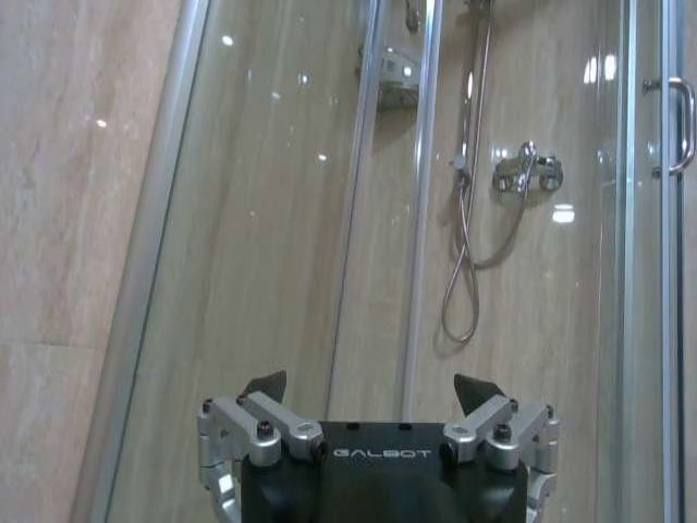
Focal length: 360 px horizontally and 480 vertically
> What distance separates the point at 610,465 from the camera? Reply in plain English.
The point at 610,465 appears at a camera distance of 87.4 centimetres.
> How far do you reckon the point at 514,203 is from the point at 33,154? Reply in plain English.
The actual distance between the point at 514,203 and the point at 33,154 is close to 110.1 centimetres.
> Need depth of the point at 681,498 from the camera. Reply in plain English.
The point at 681,498 appears at a camera distance of 56.2 centimetres.
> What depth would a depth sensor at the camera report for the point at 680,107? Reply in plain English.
The depth at the point at 680,107 is 64.5 centimetres.
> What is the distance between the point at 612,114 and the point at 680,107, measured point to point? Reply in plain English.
From the point at 612,114 to the point at 680,107 it is 38.5 centimetres.
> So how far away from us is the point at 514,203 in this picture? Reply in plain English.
The distance from the camera to the point at 514,203 is 108.2 centimetres.
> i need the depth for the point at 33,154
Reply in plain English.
The point at 33,154 appears at a camera distance of 42.4 centimetres.
